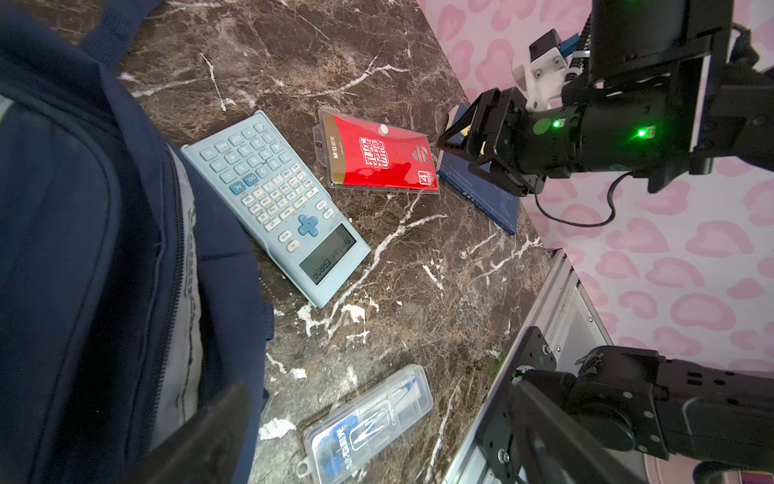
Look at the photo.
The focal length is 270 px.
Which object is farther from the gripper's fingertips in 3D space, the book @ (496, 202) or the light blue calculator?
The book
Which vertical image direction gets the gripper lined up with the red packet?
Up
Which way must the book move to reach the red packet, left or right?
Left
